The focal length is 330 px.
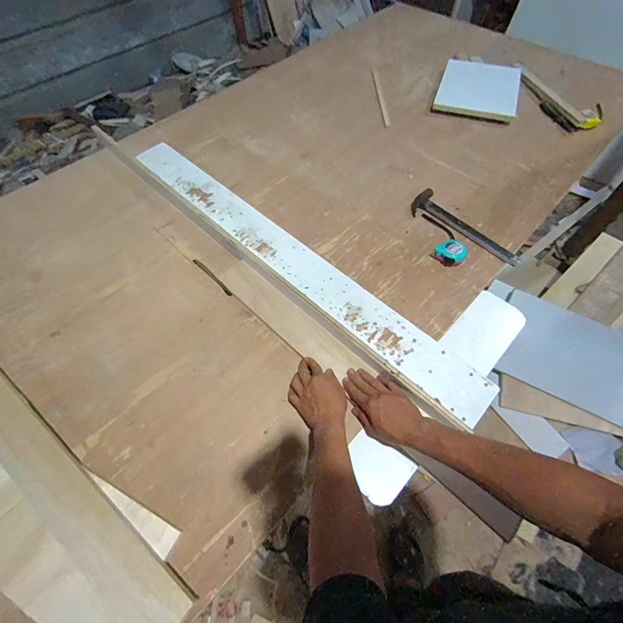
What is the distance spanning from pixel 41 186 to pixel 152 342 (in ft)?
2.344

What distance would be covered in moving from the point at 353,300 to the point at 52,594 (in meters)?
0.714

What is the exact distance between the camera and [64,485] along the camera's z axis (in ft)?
1.834

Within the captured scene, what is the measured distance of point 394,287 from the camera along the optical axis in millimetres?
791

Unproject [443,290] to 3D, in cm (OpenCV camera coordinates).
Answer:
(31.9, -5.2, 79.1)

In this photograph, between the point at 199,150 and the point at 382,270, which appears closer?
the point at 382,270

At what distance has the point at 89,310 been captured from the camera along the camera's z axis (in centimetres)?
79.0

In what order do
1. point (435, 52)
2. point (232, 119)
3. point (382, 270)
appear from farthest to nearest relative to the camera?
1. point (435, 52)
2. point (232, 119)
3. point (382, 270)

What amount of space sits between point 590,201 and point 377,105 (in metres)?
1.533

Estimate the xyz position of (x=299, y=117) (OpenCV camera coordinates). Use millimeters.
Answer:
(-41, -679, 1141)

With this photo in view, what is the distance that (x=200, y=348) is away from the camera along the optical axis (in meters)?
0.722

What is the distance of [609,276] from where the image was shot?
138.5 centimetres

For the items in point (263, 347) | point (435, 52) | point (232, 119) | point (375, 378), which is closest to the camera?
point (375, 378)

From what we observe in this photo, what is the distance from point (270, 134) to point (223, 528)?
111.2 centimetres

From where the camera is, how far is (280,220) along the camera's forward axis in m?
0.924

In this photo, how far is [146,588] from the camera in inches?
19.40

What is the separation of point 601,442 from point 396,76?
1648mm

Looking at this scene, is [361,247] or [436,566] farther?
[436,566]

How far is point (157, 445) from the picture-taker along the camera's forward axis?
625mm

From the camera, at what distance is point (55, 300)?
80.0 cm

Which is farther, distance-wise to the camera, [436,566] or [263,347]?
[436,566]

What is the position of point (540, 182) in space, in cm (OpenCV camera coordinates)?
(67.8, -38.4, 96.5)

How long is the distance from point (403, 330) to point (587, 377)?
1.169 m
